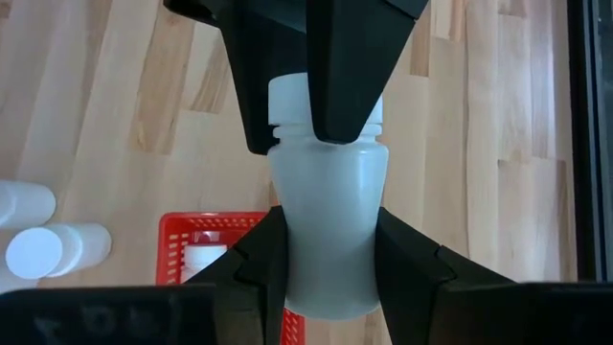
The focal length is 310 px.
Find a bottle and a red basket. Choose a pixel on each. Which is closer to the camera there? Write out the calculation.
Bottle: at (329, 175), depth ≈ 8.7 cm
Red basket: at (186, 228), depth ≈ 26.6 cm
Comparison: 8.7 < 26.6
Answer: bottle
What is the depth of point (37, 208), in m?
0.265
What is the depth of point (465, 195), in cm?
34.2
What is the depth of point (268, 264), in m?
0.066
